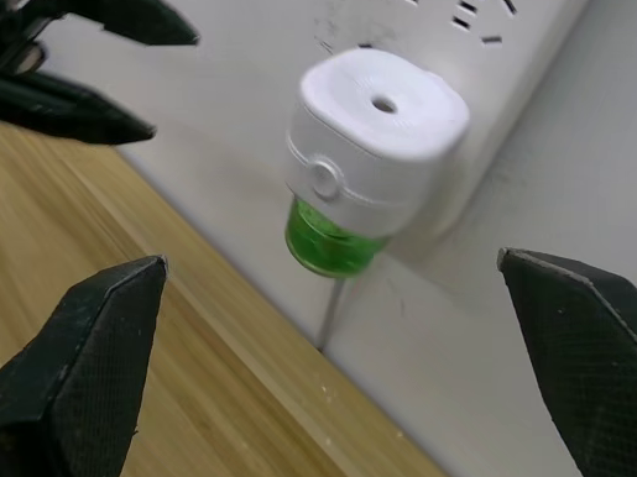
[request] So how far away from us is the surface at <328, 461> in this picture? Round it.
[reply] 33 cm.
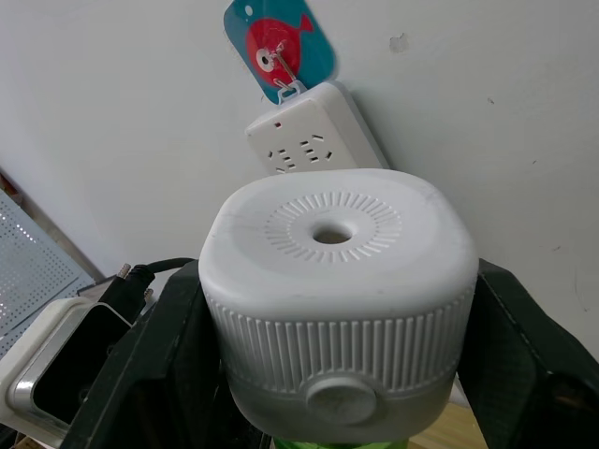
[request] So how far away from us is the surface at <491, 187> in this picture? Round it.
[reply] 25 cm.
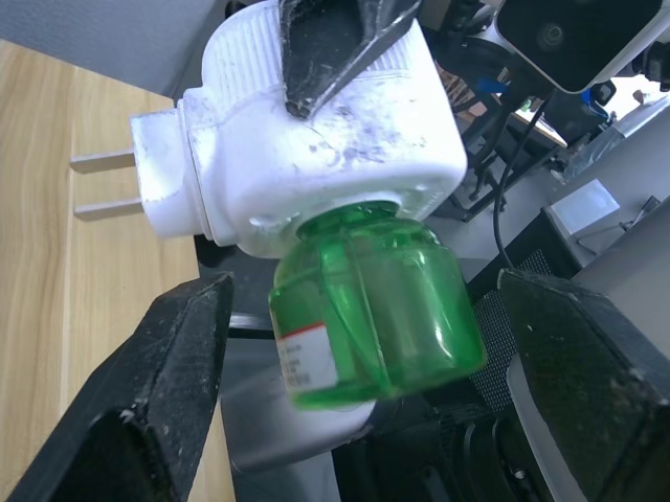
[request] So how far away from us is the surface at <568, 348> in this picture? Round it.
[reply] 7 cm.
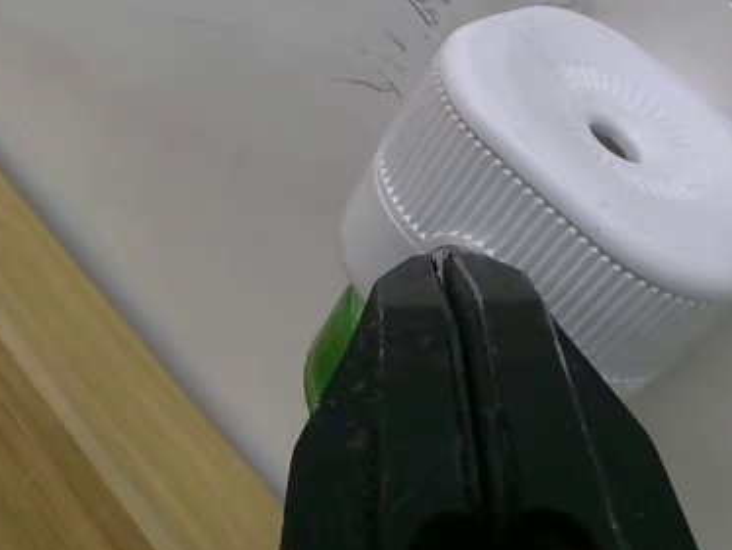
[request] So how far away from us is the surface at <484, 116> in this picture? Round it.
[reply] 10 cm.
